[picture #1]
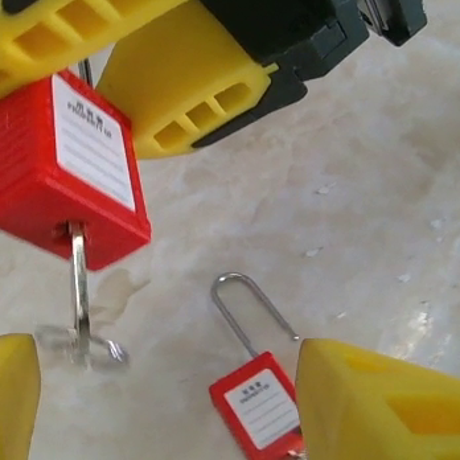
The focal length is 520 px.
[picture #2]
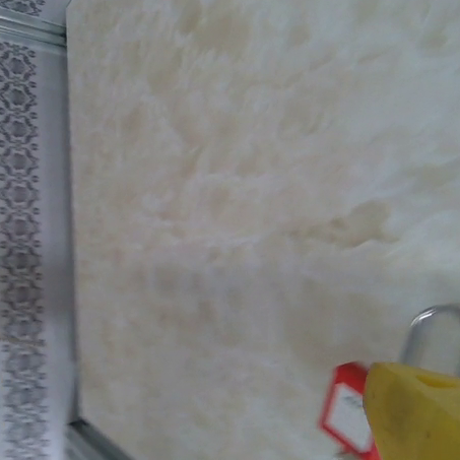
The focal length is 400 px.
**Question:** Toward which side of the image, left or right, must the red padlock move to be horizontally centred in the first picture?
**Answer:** right

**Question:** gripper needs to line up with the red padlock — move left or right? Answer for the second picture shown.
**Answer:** right

